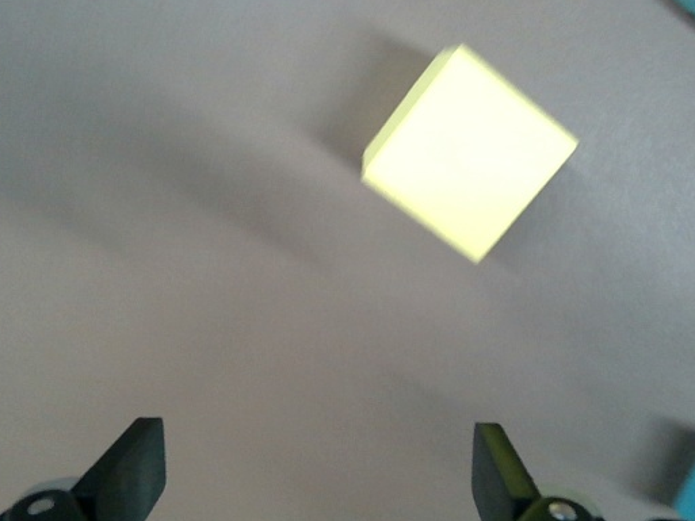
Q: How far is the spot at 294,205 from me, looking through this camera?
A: 10.9 inches
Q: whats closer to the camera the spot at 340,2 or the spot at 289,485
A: the spot at 340,2
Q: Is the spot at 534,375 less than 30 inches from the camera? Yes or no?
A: yes
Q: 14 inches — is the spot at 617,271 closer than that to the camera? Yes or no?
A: yes
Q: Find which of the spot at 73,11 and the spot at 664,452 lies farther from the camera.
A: the spot at 664,452
